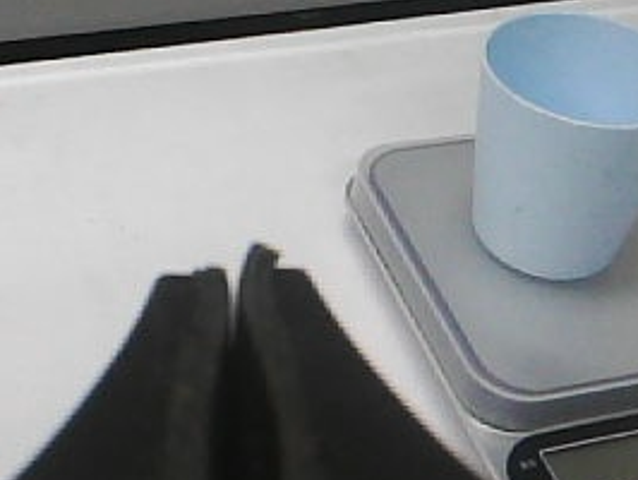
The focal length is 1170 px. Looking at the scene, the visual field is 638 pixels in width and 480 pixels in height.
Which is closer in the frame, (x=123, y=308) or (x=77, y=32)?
(x=123, y=308)

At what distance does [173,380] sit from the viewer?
9.8cm

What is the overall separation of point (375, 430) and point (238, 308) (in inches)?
1.27

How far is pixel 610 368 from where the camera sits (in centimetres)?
43.8

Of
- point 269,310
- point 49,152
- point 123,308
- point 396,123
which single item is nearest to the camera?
point 269,310

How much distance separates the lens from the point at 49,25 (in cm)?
60.6

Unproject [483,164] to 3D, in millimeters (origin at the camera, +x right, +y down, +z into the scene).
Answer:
(62, -29, 450)

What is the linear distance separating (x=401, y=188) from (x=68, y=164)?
0.160 m

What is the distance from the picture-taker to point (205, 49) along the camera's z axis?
63.4 centimetres

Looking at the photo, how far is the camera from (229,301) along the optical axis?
12.2 centimetres

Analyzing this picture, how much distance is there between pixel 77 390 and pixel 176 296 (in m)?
0.344

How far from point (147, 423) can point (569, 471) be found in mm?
350

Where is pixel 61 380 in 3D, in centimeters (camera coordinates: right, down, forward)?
(-9.8, 5.3, 45.1)

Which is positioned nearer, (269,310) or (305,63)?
(269,310)

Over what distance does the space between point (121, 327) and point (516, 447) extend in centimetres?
15.8

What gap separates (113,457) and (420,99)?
21.34 inches

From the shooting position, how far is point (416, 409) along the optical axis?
0.457 meters

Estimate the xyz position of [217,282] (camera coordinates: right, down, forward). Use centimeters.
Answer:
(-1.0, 0.4, 12.2)

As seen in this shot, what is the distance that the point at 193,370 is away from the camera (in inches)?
3.98

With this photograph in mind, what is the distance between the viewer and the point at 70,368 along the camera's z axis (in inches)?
17.92

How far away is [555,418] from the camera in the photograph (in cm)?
43.3

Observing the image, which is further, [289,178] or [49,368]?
[289,178]

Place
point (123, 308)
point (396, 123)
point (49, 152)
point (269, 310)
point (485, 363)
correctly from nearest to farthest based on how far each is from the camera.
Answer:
point (269, 310) → point (485, 363) → point (123, 308) → point (49, 152) → point (396, 123)
